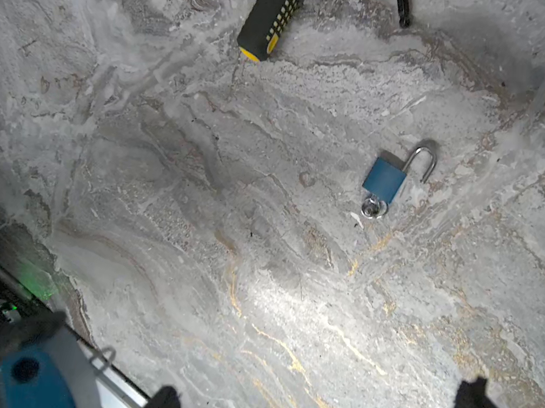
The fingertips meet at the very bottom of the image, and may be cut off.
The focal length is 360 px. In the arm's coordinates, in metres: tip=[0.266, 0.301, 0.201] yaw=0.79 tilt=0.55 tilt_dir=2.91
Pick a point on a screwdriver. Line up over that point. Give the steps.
Screwdriver: pixel (276, 5)
Going straight down, the gripper lands at: (390, 270)
Gap right in the image ≈ -0.080 m
Gap up in the image ≈ 0.186 m
Image right, in the arm's axes = (cos(yaw), sin(yaw)) = (cos(0.79), sin(0.79)) = (0.704, 0.710)
Image up, in the arm's axes = (-sin(yaw), cos(yaw)) = (-0.710, 0.704)
Move = gap right × image right + gap up × image up = -0.080 × (0.704, 0.710) + 0.186 × (-0.710, 0.704) = (-0.188, 0.074) m
New position = tip + move = (0.266, 0.301) + (-0.188, 0.074) = (0.078, 0.375) m
Distance to move = √((-0.188)² + 0.074²) = 0.202 m
Lined up before moving (within 0.02 m)? 0.202 ≥ 0.02, so no
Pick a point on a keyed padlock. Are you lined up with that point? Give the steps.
Keyed padlock: pixel (384, 181)
Going straight down, the gripper lands at: (390, 270)
Gap right in the image ≈ -0.003 m
Gap up in the image ≈ 0.064 m
Image right, in the arm's axes = (cos(yaw), sin(yaw)) = (cos(0.79), sin(0.79)) = (0.704, 0.710)
Image up, in the arm's axes = (-sin(yaw), cos(yaw)) = (-0.710, 0.704)
Move = gap right × image right + gap up × image up = -0.003 × (0.704, 0.710) + 0.064 × (-0.710, 0.704) = (-0.048, 0.043) m
New position = tip + move = (0.266, 0.301) + (-0.048, 0.043) = (0.218, 0.344) m
Distance to move = √((-0.048)² + 0.043²) = 0.064 m
Lined up (within 0.02 m)? 0.064 ≥ 0.02, so no
